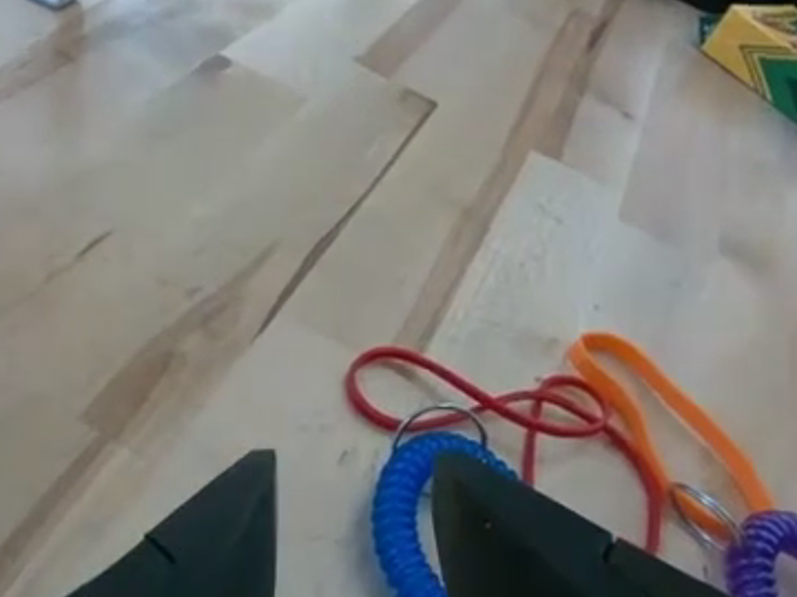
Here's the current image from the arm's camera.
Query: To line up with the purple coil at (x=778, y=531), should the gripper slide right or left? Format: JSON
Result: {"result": "right"}
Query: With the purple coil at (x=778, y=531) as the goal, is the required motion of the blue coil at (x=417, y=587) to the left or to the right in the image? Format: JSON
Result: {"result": "right"}
